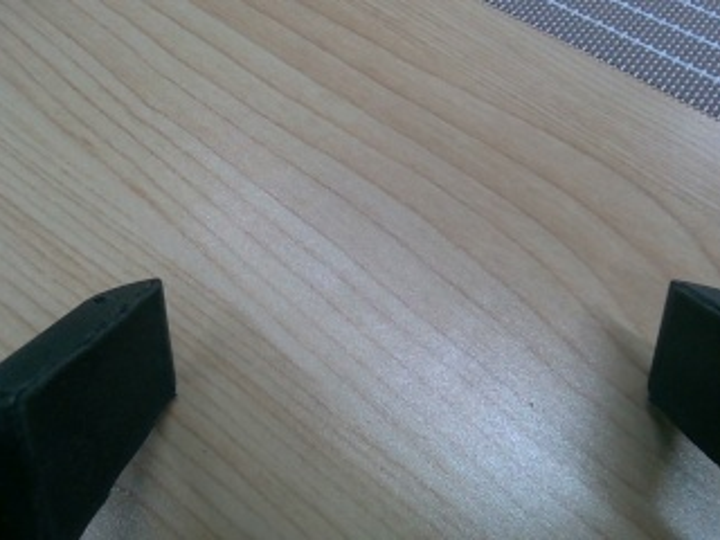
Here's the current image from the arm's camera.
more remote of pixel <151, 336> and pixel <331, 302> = pixel <331, 302>
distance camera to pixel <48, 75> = 13 cm
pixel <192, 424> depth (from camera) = 9 cm
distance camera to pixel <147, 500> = 9 cm
